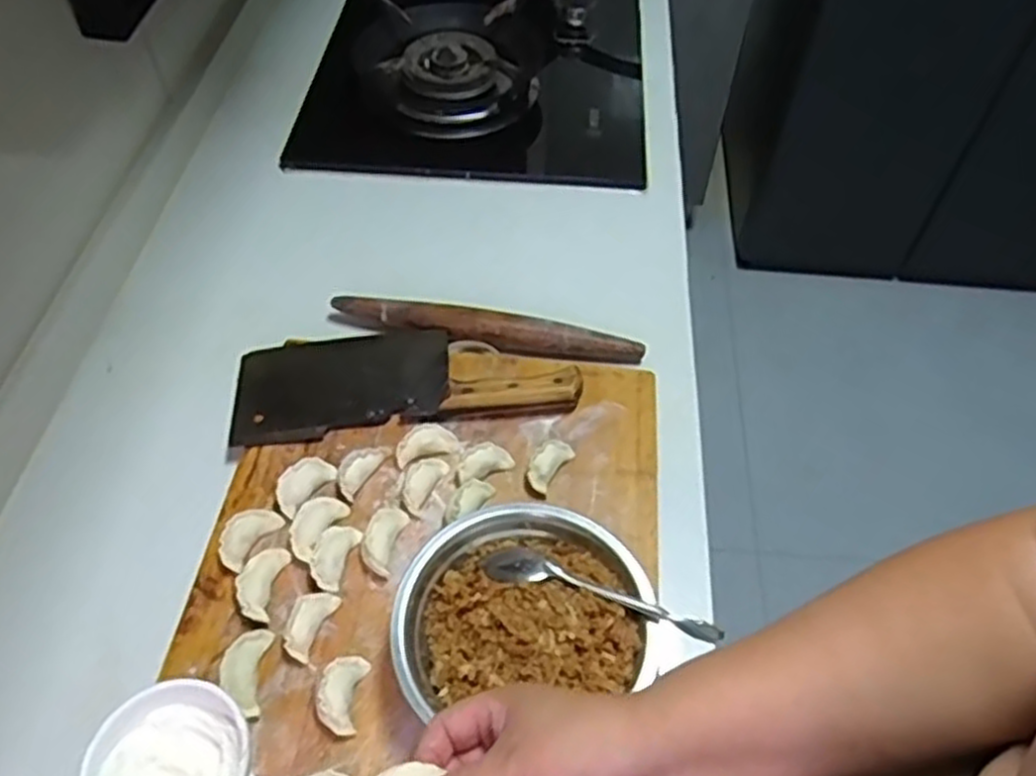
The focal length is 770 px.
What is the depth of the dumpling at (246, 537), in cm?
59.9
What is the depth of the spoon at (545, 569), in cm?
53.1
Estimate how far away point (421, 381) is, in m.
0.687
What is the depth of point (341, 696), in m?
0.520
